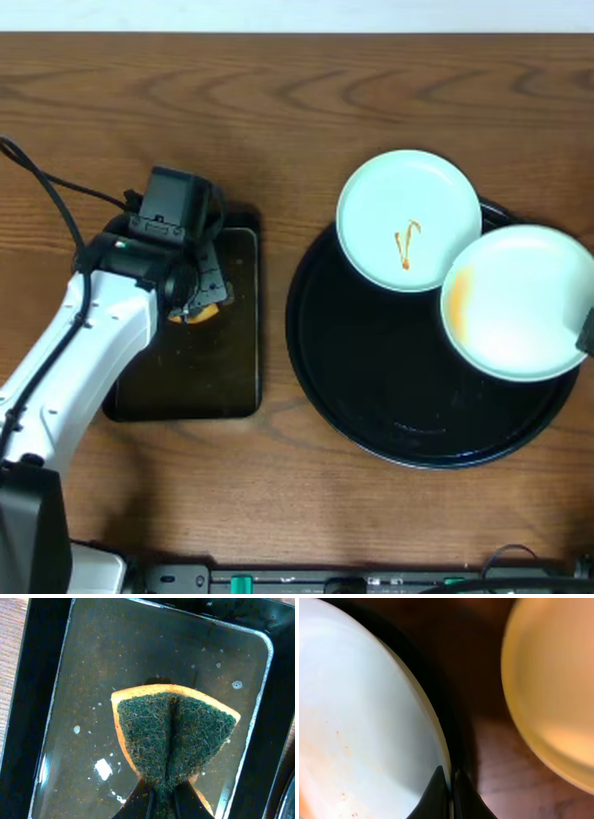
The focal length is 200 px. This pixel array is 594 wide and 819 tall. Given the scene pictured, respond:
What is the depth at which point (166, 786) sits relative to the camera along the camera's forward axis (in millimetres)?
74

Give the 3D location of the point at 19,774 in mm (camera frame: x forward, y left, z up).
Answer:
(155, 95, -49)

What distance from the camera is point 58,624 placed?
0.155 meters

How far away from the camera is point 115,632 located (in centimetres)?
16.5

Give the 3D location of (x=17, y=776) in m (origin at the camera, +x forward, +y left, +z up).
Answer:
(0.152, 0.095, -0.050)

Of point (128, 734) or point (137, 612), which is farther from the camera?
point (137, 612)

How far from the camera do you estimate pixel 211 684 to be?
167 mm

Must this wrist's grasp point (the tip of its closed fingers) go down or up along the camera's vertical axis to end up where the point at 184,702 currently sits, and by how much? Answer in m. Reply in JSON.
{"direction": "up", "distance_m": 0.037}

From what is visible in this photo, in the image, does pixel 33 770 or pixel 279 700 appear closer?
pixel 279 700

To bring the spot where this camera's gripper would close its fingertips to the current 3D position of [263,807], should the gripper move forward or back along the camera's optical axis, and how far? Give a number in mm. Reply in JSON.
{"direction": "forward", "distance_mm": 44}

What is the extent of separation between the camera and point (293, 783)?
0.157 metres

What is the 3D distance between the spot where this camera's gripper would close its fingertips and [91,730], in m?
0.096

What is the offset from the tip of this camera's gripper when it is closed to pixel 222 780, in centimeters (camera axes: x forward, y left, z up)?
(7.9, -6.1, -3.1)

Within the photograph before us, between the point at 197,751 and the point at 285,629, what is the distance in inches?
5.07

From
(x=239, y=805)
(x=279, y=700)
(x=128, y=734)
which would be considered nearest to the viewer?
(x=128, y=734)

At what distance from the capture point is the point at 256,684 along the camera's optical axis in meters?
0.165

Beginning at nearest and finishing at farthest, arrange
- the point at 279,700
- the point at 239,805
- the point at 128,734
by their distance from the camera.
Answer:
1. the point at 128,734
2. the point at 279,700
3. the point at 239,805

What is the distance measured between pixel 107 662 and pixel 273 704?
13.8 cm

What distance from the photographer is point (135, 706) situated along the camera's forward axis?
85mm

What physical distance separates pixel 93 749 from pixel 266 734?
14.3 cm

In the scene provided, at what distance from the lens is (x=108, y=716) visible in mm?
172

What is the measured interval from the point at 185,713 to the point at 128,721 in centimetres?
2.4

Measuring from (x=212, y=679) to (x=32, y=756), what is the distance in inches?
6.28

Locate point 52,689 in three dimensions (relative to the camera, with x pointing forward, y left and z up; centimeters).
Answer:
(16.8, 7.7, 1.6)

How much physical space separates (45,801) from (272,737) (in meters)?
0.196

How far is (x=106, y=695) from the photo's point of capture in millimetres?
170

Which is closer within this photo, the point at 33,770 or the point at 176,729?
the point at 176,729
